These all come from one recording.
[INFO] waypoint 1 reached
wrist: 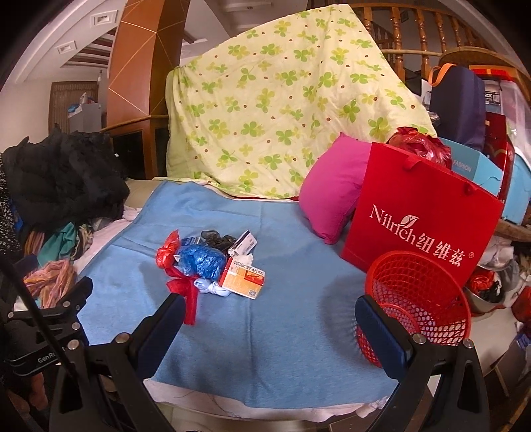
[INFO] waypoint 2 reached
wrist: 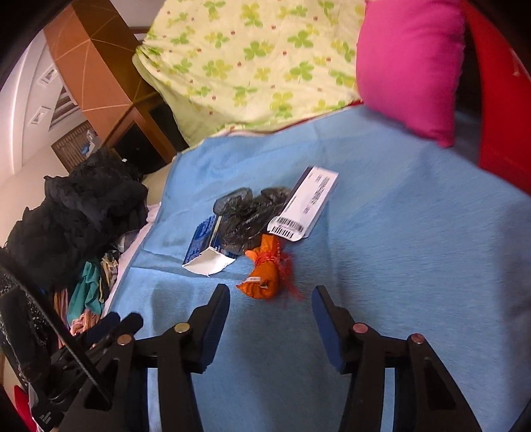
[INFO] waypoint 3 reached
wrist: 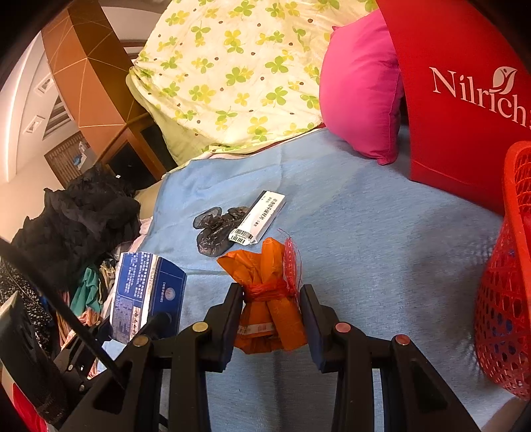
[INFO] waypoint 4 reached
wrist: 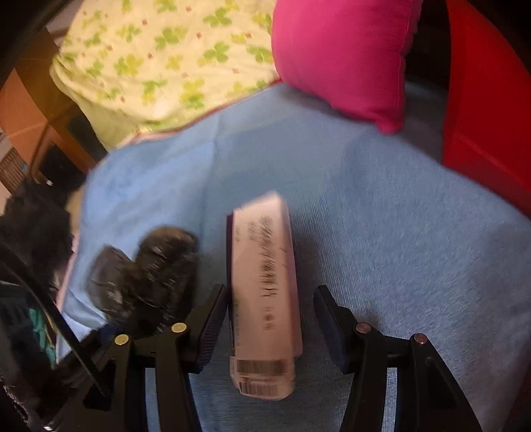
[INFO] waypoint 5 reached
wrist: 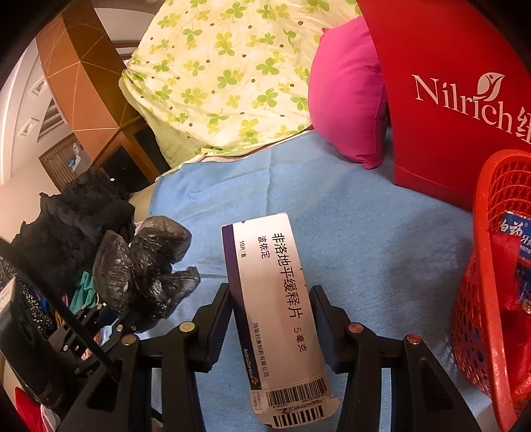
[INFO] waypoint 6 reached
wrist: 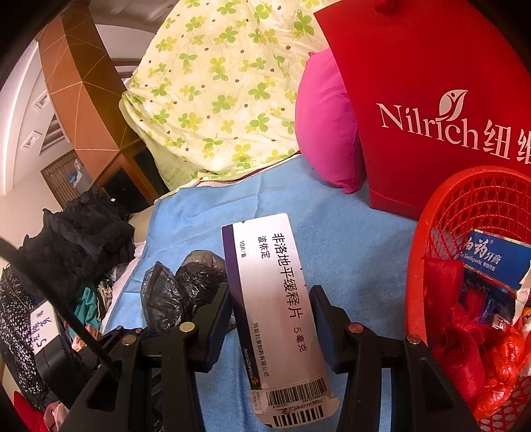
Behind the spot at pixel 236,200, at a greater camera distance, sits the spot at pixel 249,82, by 14.6 cm.
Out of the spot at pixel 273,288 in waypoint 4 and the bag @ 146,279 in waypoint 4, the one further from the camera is the bag @ 146,279 in waypoint 4.
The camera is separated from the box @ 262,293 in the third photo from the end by 10.7 cm.
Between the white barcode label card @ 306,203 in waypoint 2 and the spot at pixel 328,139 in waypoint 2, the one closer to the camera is the white barcode label card @ 306,203 in waypoint 2.
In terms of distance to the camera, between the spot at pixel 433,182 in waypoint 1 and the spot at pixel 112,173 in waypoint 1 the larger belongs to the spot at pixel 112,173 in waypoint 1.
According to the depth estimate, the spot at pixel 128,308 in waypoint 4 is 12.3 cm from the camera.
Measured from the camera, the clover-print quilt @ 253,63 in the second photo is 63.2 cm away.
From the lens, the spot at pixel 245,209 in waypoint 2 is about 24.2 cm away.
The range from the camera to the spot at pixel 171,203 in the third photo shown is 66.9 cm.
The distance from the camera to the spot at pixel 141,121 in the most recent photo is 83.3 cm.
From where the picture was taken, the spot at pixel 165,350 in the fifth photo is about 5.8 cm away.
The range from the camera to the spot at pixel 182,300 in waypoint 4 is 15.0 cm.
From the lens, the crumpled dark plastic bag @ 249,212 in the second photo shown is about 23.5 cm away.
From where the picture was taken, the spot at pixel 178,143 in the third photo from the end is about 40.5 cm away.
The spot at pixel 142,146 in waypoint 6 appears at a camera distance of 97.8 cm.
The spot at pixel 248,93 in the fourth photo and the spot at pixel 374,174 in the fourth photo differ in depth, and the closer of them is the spot at pixel 374,174 in the fourth photo.
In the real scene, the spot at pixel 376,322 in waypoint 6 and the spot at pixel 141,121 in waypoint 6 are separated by 127.2 cm, point to point.
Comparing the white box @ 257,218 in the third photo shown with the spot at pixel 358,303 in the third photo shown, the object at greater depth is the white box @ 257,218 in the third photo shown.
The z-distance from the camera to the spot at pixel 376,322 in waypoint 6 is 19.8 cm.
